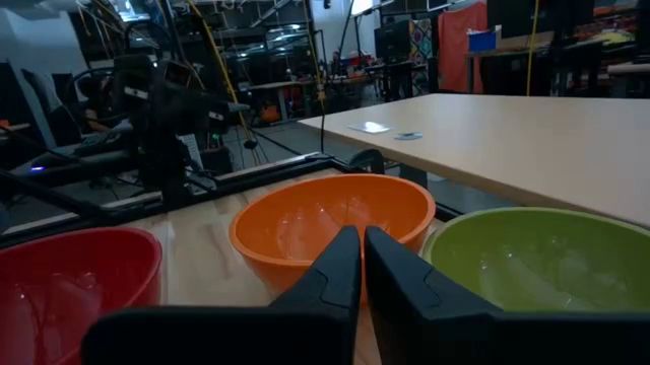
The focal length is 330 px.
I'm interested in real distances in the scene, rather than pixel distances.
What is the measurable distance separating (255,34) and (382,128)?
4310 mm

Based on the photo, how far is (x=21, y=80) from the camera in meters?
3.691

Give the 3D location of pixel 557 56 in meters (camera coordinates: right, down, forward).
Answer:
(1.494, -0.833, 2.117)

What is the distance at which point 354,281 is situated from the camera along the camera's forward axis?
70 millimetres

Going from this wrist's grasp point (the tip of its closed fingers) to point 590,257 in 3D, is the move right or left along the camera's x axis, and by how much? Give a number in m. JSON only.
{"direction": "right", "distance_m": 0.223}

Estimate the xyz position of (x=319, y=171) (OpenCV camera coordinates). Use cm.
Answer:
(-2.1, -3.1, 82.6)

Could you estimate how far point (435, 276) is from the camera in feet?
0.230

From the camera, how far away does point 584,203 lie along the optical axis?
0.410 metres

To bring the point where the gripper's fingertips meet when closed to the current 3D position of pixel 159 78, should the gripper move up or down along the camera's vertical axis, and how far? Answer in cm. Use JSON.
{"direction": "up", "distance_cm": 19.3}

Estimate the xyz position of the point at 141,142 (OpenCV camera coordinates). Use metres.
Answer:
(-0.351, -0.079, 0.617)

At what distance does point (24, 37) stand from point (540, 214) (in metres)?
5.362

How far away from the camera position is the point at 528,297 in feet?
1.014

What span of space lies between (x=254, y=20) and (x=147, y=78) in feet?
15.256

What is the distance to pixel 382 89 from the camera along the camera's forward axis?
455.5 centimetres

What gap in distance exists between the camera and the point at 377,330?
0.284ft

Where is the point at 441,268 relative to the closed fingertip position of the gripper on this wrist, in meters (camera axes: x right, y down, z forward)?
(0.093, 0.058, 0.188)

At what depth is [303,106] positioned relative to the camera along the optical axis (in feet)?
15.860

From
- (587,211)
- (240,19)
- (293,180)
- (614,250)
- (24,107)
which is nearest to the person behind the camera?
(614,250)

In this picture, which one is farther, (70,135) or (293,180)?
(70,135)

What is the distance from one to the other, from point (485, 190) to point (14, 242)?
0.844 m

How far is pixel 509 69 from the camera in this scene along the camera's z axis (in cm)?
301.8

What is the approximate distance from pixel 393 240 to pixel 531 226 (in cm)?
30.5

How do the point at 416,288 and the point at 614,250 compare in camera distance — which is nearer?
the point at 416,288

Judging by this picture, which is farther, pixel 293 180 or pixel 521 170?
pixel 293 180

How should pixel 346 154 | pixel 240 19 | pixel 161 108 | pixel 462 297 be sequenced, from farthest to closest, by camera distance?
pixel 240 19
pixel 346 154
pixel 161 108
pixel 462 297

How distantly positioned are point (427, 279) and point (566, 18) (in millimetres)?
2812

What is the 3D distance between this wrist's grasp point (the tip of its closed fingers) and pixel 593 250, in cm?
29.1
